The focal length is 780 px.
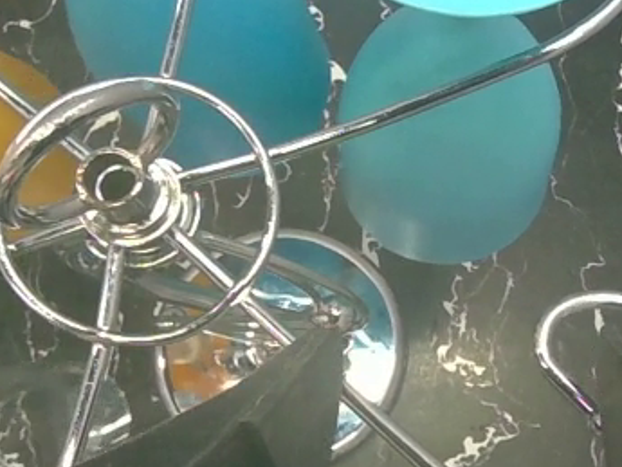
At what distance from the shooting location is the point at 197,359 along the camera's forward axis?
46.3cm

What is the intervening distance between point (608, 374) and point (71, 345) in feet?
1.35

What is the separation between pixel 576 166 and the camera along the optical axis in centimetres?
50.1

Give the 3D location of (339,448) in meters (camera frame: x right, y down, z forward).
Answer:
(0.018, 0.124, 0.457)

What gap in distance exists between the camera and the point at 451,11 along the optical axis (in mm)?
155

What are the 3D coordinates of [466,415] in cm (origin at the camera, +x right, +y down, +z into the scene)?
(9.4, 11.1, 46.6)

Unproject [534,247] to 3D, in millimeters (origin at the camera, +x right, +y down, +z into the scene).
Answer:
(144, 9, 488)

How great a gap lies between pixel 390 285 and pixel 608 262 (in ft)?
0.47

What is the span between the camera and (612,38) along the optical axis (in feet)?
1.71

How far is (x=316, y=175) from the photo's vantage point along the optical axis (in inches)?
20.00

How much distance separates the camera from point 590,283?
18.93 inches

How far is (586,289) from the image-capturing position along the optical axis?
18.92 inches

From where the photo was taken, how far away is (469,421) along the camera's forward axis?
1.527ft

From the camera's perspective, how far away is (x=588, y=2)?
0.53 m
